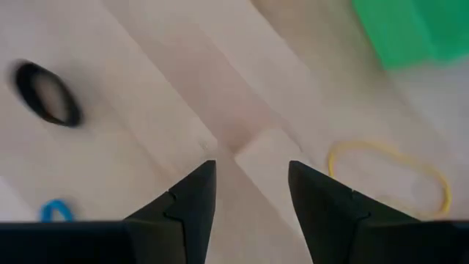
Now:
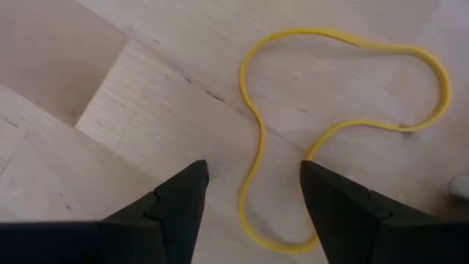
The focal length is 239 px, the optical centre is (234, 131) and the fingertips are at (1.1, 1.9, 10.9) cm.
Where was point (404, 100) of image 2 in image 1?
[420, 196]
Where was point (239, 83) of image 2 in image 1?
[328, 160]
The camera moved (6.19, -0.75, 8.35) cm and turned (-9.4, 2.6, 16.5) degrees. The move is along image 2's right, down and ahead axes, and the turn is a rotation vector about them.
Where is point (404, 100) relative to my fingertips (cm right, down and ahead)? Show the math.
In image 1: (420, 196)
Lens distortion: small
With the camera's turn undone = (420, 196) rotated by (9.4, -2.6, -16.5) degrees = (406, 104)
Shift in y = 104 - 100 = 4 px, too small to triangulate
Depth by eye ≈ 11.3 cm
Right of the camera = (x - centre x) * depth / focal length = (404 - 234) * 11.3 / 239 = 8.0 cm
Down from the camera = (y - centre y) * depth / focal length = (100 - 131) * 11.3 / 239 = -1.5 cm
Offset = (right, down, depth) - fingertips = (8.0, -1.5, 11.3) - (1.1, 1.9, 10.9) = (6.9, -3.4, 0.4) cm
Would closing now pinch that exact spot? no
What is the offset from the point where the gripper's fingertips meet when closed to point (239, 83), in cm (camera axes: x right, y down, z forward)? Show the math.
In image 1: (328, 160)
Lens distortion: small
With the camera's turn undone = (328, 160) rotated by (9.4, -2.6, -16.5) degrees = (315, 95)
Shift in x = 315 - 239 = 76 px
Pixels from centre = 315 - 234 = 81 px
Depth = (focal length * move right - pixels from centre * move ahead) / shift = (239 * 6.19 - 81 * 8.35) / 76 = (1479.41 - 676.35) / 76 = 803.06 / 76 = 10.6 cm
Right of the camera = (x - centre x) * depth / focal length = (239 - 234) * 10.6 / 239 = 0.2 cm
Down from the camera = (y - centre y) * depth / focal length = (83 - 131) * 10.6 / 239 = -2.1 cm
Offset = (right, down, depth) - fingertips = (0.2, -2.1, 10.6) - (1.1, 1.9, 10.9) = (-0.9, -4.0, -0.3) cm
Would closing now pinch that exact spot? no
